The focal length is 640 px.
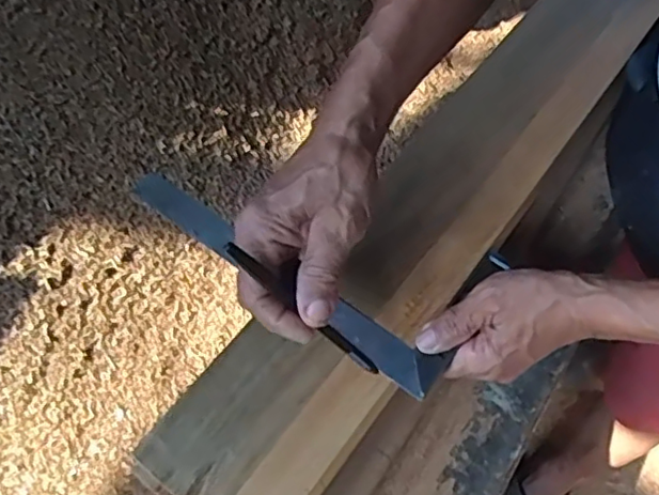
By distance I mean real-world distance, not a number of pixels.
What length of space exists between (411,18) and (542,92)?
0.226 meters

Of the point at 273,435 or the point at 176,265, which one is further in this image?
the point at 176,265

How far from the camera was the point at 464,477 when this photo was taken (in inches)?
20.30

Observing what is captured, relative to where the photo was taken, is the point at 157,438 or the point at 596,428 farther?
the point at 596,428

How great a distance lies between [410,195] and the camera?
0.531m

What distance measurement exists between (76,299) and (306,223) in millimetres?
546

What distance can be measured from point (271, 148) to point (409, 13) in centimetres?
59.5

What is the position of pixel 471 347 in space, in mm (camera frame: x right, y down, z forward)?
(101, 71, 451)

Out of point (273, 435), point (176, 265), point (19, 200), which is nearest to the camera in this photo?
point (273, 435)

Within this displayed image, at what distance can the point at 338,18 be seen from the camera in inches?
45.17

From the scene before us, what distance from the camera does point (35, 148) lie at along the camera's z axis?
2.586 feet

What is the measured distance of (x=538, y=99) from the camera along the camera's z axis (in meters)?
0.572

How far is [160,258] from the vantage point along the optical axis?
0.879 metres

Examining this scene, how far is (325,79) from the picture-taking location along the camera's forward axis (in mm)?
1118

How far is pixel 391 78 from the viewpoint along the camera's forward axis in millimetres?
408

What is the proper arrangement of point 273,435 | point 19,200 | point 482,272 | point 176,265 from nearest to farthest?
1. point 273,435
2. point 482,272
3. point 19,200
4. point 176,265

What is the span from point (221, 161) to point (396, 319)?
0.519m

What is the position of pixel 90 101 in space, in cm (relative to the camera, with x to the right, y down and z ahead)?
(-29.3, -18.2, 81.2)

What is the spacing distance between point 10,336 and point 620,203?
711 millimetres

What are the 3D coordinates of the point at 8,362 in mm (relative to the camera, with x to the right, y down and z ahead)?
(-380, 136, 815)

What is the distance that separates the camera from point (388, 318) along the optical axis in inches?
18.86

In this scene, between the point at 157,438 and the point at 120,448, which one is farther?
the point at 120,448

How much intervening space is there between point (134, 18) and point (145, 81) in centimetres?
8.5
